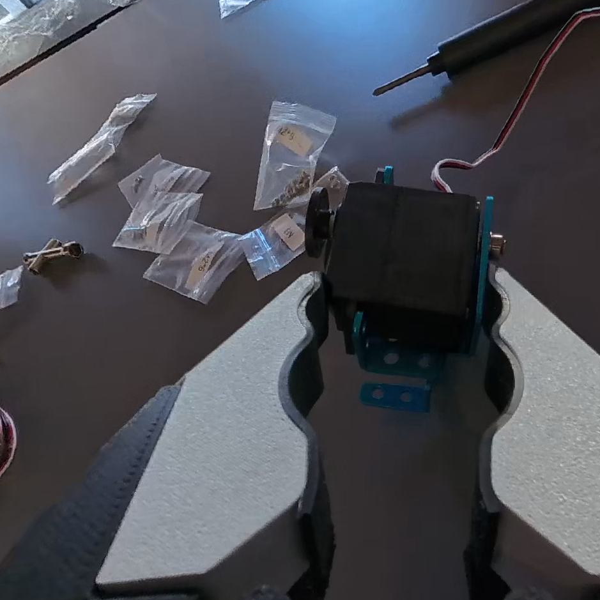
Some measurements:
distance the black servo motor at column 403, row 250 and the blue metal bracket at column 393, row 362
Answer in meters.
roughly 0.034 m

What's the depth to the blue metal bracket at column 393, row 362, in meters?
roughly 0.148 m

The black screwdriver at column 592, row 0 or the black servo motor at column 403, row 250, which one's closer?
the black servo motor

distance the black screwdriver at column 592, row 0 and the spot at column 84, row 269
Answer in meters.
roughly 0.317 m

What's the camera depth reading for the spot at column 84, row 269, in meters?
roughly 0.352 m

Do you think the spot at column 191, row 271 or the spot at column 120, row 446 is closer to the camera?
the spot at column 120, row 446

What's the camera depth reading for the spot at column 455, row 21, in meters?
roughly 0.284 m

Looking at this photo, would you say the spot at column 471, row 89 is nearer to the camera than the spot at column 227, row 494?
no

